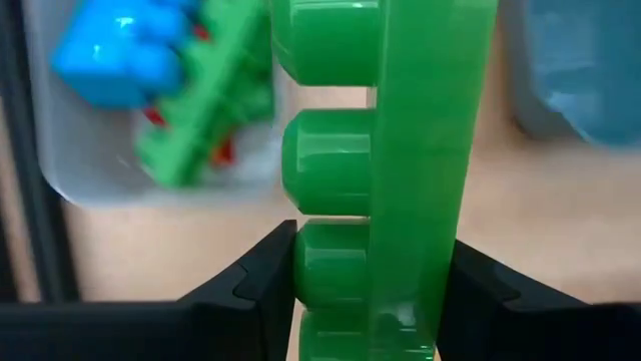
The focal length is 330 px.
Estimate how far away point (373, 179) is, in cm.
7.1
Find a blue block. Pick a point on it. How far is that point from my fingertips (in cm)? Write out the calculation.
Where the fingertips would meet: pixel (353, 240), depth ≈ 11.0 cm
Blue block: pixel (116, 60), depth ≈ 18.7 cm
Ahead = object depth - fingertip depth = 18.7 - 11.0 = 7.7 cm
Right of the fingertips ≈ -13.1 cm
Down from the fingertips ≈ -9.1 cm
Total distance = sqrt(ahead^2 + right^2 + down^2) = sqrt(7.7^2 + (-13.1)^2 + (-9.1)^2) = 17.7 cm
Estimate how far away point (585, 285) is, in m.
0.26
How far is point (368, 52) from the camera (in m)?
0.07
